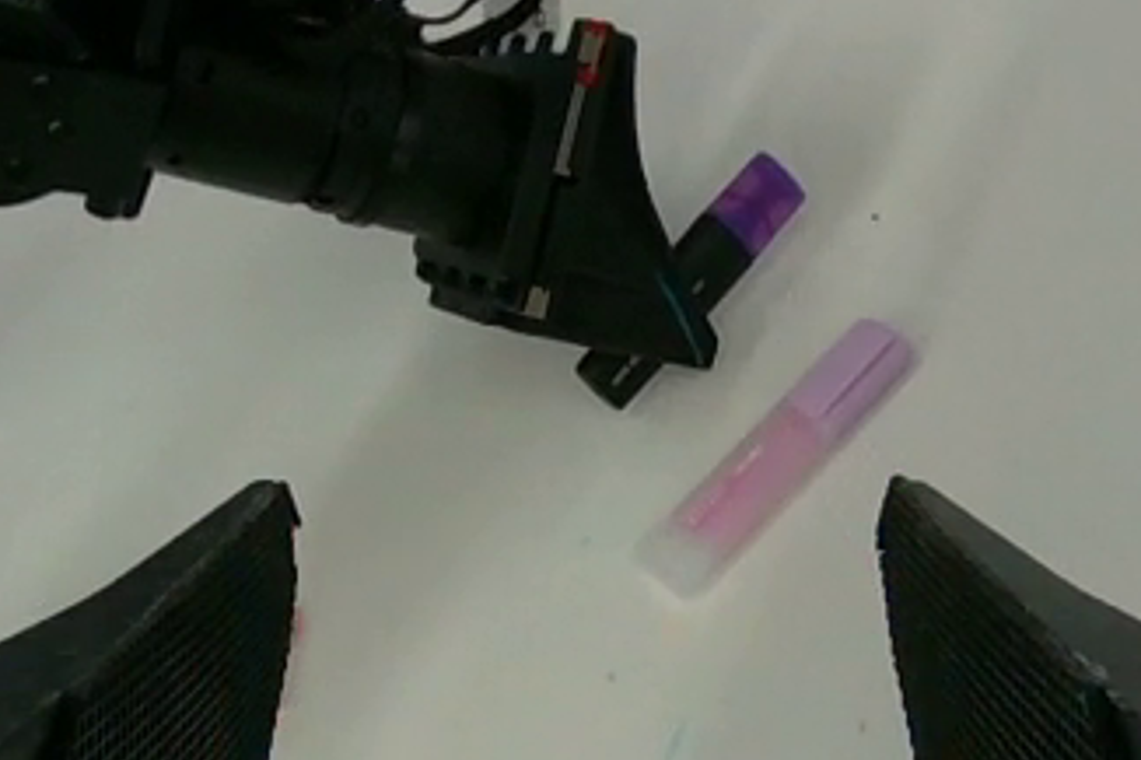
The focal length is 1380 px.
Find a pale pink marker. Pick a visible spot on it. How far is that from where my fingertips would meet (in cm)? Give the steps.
Where the fingertips would meet: pixel (580, 522), depth ≈ 14.9 cm
Pale pink marker: pixel (719, 520), depth ≈ 44.7 cm
Ahead = object depth - fingertip depth = 44.7 - 14.9 = 29.8 cm
Right of the fingertips ≈ 4.1 cm
Down from the fingertips ≈ 4.1 cm
Straight-line distance = sqrt(ahead^2 + right^2 + down^2) = sqrt(29.8^2 + 4.1^2 + 4.1^2) = 30.4 cm
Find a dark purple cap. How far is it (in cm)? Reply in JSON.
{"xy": [764, 194], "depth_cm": 48.7}
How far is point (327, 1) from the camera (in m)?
0.373
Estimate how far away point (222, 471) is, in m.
0.538
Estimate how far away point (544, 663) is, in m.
0.449
